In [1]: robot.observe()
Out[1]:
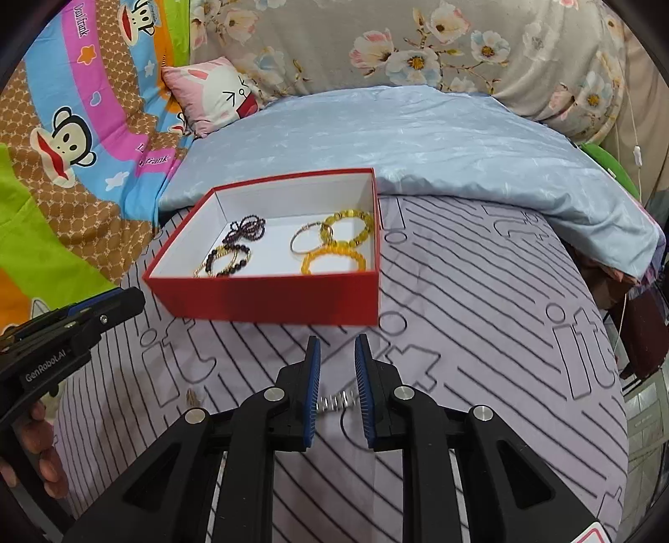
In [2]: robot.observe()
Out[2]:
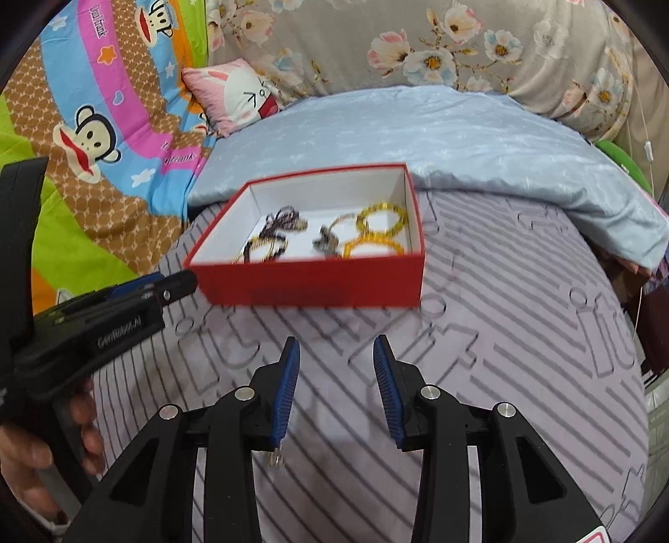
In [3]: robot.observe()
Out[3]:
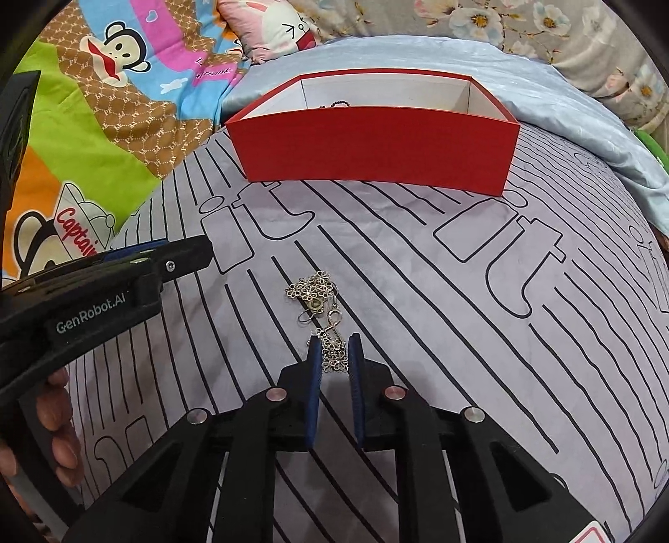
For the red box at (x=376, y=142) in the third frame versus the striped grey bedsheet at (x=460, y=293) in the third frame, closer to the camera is the striped grey bedsheet.
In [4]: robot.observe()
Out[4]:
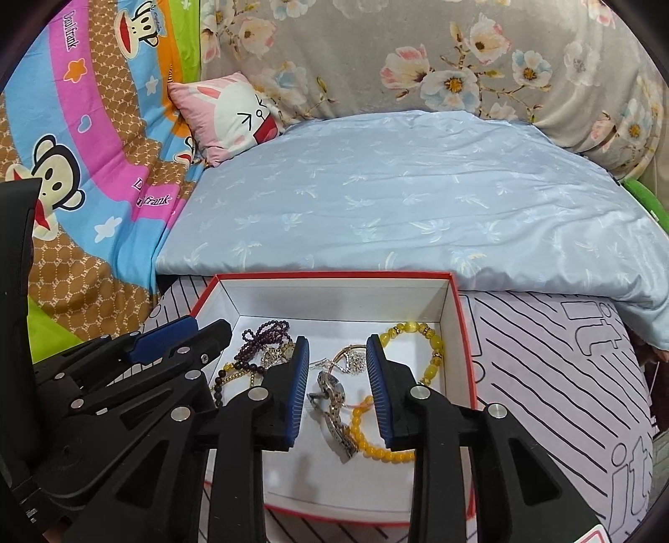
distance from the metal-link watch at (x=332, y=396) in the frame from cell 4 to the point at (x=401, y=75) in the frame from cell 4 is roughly nine hundred sixty-two millimetres
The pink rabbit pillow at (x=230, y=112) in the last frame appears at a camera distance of six hundred forty-nine millimetres.
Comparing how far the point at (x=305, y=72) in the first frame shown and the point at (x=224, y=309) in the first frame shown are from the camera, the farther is the point at (x=305, y=72) in the first frame shown.
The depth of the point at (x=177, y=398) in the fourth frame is sixty-seven millimetres.
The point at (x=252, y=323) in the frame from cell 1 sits two hundred thirty-five millimetres from the camera.
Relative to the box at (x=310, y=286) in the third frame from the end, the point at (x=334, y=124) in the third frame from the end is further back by three hundred seventy-three millimetres.
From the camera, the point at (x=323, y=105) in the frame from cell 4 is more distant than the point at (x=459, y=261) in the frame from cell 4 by five hundred seventy-two millimetres.
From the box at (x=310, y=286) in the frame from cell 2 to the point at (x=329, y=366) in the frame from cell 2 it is sixty-nine millimetres.
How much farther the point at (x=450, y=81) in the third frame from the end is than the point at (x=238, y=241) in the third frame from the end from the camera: four hundred fifteen millimetres.
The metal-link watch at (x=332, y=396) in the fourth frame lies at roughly one hundred ninety-one millimetres from the camera.
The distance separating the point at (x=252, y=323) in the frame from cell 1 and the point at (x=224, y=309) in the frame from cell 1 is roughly thirty millimetres.
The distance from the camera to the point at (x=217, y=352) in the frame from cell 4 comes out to one hundred twenty-nine millimetres.
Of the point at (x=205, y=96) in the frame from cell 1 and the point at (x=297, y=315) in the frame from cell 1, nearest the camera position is the point at (x=297, y=315) in the frame from cell 1.
